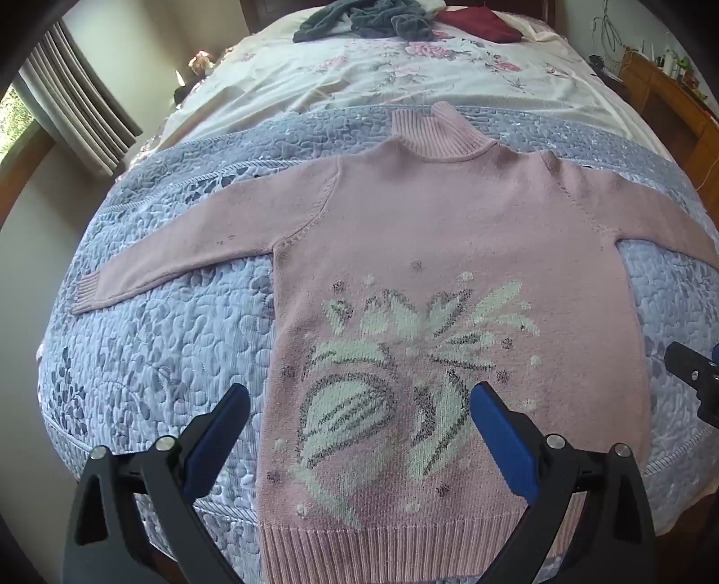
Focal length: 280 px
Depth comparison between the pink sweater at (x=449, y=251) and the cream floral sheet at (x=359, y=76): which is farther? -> the cream floral sheet
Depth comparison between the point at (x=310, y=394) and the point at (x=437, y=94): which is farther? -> the point at (x=437, y=94)
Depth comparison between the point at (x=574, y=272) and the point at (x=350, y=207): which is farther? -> the point at (x=350, y=207)
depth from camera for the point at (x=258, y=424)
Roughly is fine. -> 24 centimetres
